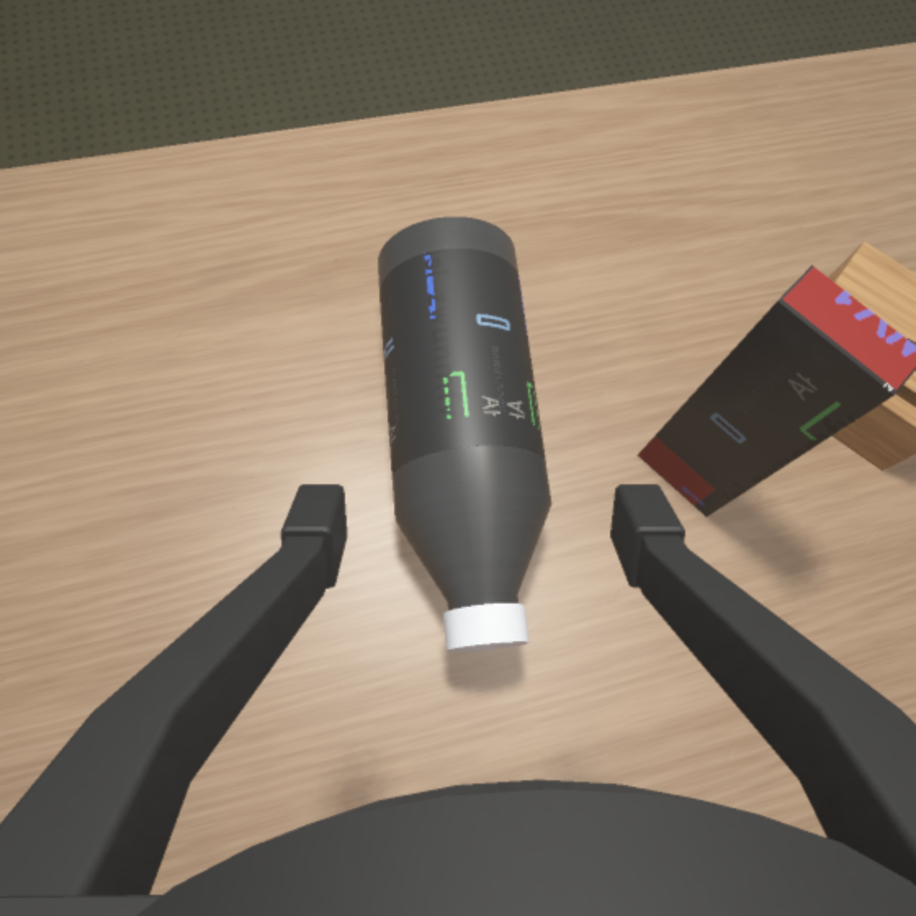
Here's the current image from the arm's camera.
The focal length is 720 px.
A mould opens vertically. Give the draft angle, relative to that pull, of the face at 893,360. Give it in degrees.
90
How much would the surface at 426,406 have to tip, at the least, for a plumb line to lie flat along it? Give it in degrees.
57
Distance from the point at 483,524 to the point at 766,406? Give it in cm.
10.1
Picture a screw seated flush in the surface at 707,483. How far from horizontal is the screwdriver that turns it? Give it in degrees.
0
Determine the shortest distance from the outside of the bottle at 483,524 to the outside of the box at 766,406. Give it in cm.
4.9
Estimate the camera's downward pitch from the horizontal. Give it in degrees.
70
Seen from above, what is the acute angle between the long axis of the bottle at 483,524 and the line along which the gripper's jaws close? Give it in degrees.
85
